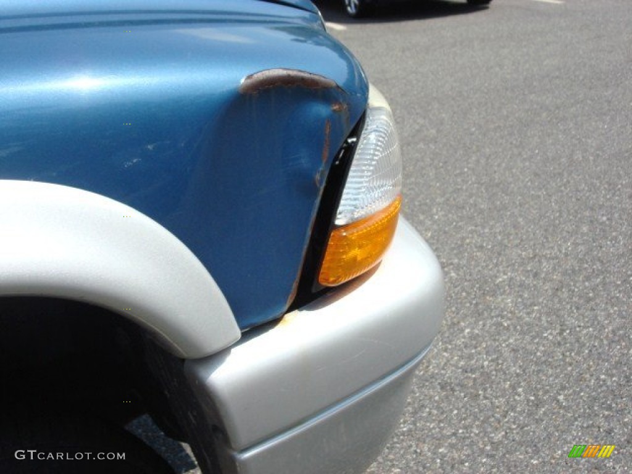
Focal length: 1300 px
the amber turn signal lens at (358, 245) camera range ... 1.88 metres.
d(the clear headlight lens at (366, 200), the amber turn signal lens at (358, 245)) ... 0.07 metres.
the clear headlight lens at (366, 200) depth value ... 1.88 metres.
